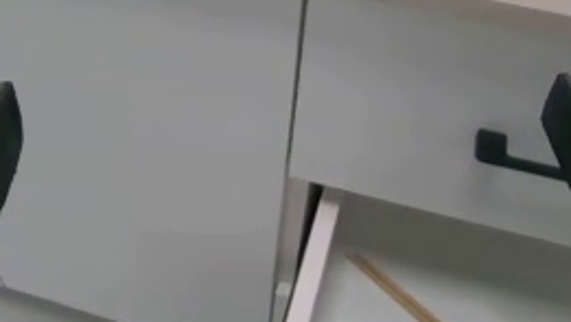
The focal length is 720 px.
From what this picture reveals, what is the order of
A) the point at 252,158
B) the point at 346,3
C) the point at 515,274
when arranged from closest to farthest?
the point at 346,3
the point at 252,158
the point at 515,274

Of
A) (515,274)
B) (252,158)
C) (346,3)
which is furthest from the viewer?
(515,274)

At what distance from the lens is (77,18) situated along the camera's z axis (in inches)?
19.81

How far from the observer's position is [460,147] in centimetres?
51.8

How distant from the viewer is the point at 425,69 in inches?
18.23

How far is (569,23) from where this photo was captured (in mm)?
392

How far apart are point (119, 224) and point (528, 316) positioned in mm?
427

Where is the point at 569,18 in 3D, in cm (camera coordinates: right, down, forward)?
(14.9, -7.6, 39.1)

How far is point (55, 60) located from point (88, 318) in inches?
21.75

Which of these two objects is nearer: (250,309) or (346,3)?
(346,3)

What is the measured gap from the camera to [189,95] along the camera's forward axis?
54.8 centimetres

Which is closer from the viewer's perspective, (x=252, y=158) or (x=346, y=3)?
(x=346, y=3)

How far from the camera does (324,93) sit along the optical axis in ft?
1.67

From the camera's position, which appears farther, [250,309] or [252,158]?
[250,309]

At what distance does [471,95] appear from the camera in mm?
472

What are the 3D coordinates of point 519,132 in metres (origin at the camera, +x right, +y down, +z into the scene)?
(0.154, -0.020, 0.491)

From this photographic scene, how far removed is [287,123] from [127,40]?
135 millimetres

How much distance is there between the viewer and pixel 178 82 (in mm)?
538

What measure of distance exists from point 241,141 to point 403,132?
13.5 centimetres

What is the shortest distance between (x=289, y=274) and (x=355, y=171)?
0.20 m

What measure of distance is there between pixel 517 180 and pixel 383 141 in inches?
3.90

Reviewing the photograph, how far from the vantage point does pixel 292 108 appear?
21.03 inches

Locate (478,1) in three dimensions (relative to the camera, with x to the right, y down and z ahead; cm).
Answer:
(10.2, -8.6, 39.2)
